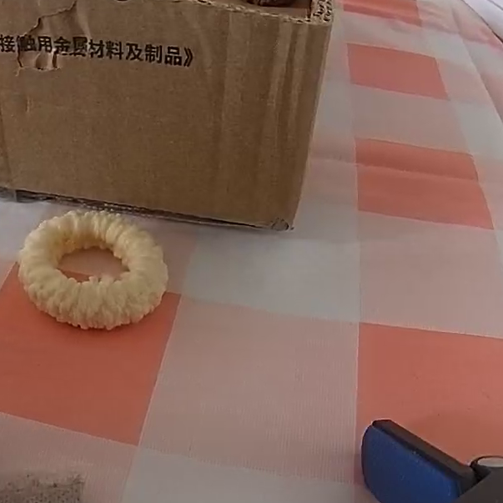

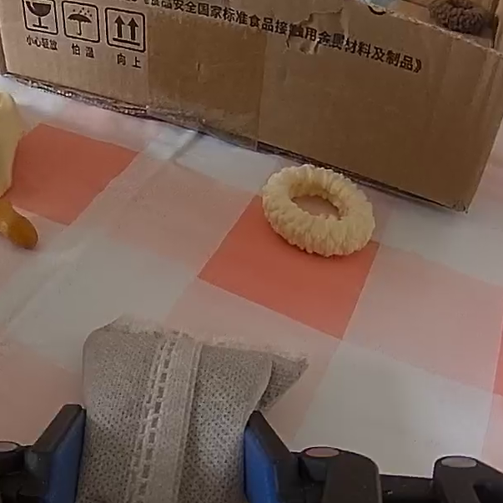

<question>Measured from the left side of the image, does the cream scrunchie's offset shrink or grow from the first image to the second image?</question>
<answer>grow</answer>
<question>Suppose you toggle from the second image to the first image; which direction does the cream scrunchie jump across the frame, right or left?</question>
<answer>left</answer>
